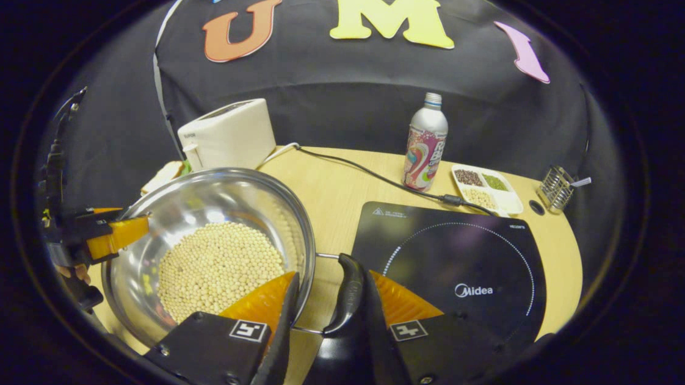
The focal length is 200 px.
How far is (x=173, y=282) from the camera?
145mm

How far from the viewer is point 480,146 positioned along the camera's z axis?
507mm

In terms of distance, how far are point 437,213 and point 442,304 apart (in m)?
0.137

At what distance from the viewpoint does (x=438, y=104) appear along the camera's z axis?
0.862 ft

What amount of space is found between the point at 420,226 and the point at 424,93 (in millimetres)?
459

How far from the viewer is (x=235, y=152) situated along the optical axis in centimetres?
33.9

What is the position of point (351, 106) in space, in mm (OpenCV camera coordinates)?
(32, -290, 533)

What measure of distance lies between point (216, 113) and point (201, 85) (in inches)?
13.73

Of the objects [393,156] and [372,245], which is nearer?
[372,245]

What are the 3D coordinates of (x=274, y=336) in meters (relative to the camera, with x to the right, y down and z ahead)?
(-0.028, 0.070, 0.058)

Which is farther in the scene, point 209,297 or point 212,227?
point 212,227

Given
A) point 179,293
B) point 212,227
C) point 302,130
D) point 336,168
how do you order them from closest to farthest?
1. point 179,293
2. point 212,227
3. point 336,168
4. point 302,130

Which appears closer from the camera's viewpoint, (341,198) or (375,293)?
(375,293)

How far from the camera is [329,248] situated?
25.7cm

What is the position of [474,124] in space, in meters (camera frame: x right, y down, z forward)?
(0.412, -0.239, 0.470)

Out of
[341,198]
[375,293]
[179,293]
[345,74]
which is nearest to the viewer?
[375,293]

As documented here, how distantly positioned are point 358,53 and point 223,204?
0.546m

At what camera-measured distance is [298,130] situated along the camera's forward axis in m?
0.610

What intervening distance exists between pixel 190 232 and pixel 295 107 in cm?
51.3

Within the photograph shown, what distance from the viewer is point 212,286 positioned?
0.515 ft

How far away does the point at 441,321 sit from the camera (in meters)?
0.062

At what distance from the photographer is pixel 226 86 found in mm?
501

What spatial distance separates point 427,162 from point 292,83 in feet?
1.557
